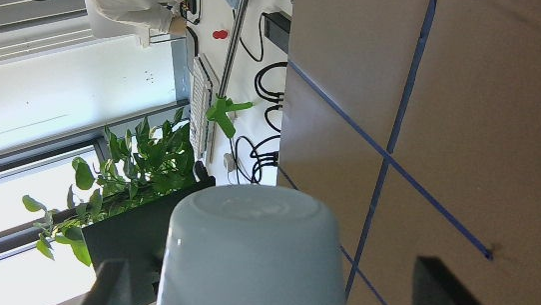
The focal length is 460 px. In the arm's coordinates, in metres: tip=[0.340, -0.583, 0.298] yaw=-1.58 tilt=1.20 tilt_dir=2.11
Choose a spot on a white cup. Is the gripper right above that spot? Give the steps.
White cup: pixel (253, 271)
Going straight down, the gripper lands at: (268, 272)
Gap right in the picture ≈ 0.011 m (as if seen from straight overhead; perspective puts the point's pixel left of the landing spot)
Gap up in the picture ≈ 0.020 m
Picture right, in the arm's axes = (cos(yaw), sin(yaw)) = (cos(-1.58), sin(-1.58)) = (-0.009, -1.000)
Picture up, in the arm's axes = (-sin(yaw), cos(yaw)) = (1.000, -0.009)
Move = gap right · picture right + gap up · picture up = 0.011 · (-0.009, -1.000) + 0.020 · (1.000, -0.009) = (0.020, -0.011) m
New position = tip + move = (0.340, -0.583) + (0.020, -0.011) = (0.360, -0.594) m
Distance to move = √(0.020² + (-0.011)²) = 0.023 m
Lined up (within 0.02 m)? 0.023 ≥ 0.02, so no
